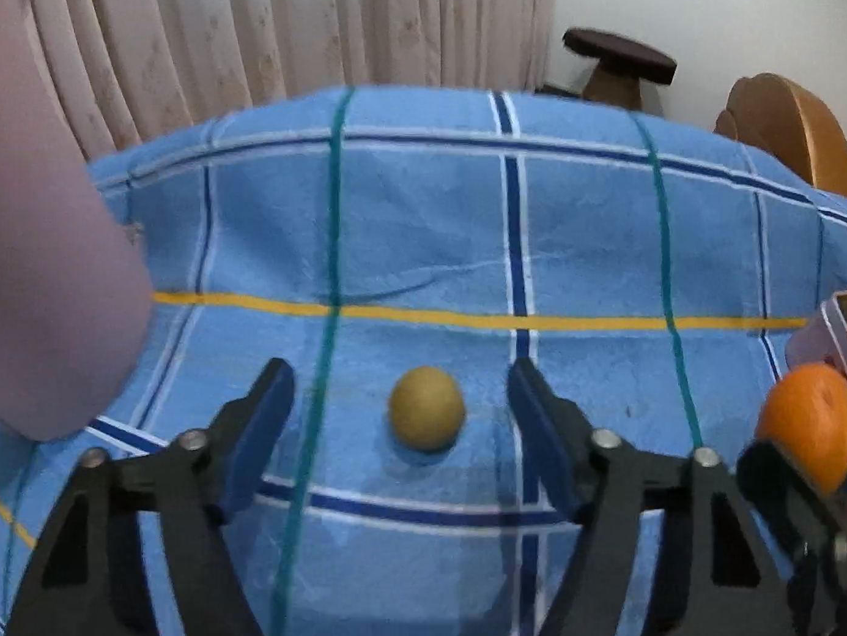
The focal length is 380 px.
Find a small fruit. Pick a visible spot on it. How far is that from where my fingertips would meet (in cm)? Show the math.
Where the fingertips would meet: pixel (398, 365), depth ≈ 13.1 cm
Small fruit: pixel (427, 408), depth ≈ 11.2 cm
Forward = object depth - fingertip depth = 11.2 - 13.1 = -1.9 cm
Right of the fingertips ≈ 0.9 cm
Down from the fingertips ≈ 0.9 cm
Distance = √(forward² + right² + down²) = √((-1.9)² + 0.9² + 0.9²) = 2.3 cm
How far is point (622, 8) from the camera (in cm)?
152.4
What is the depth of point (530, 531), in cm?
9.8
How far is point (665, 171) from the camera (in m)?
0.148
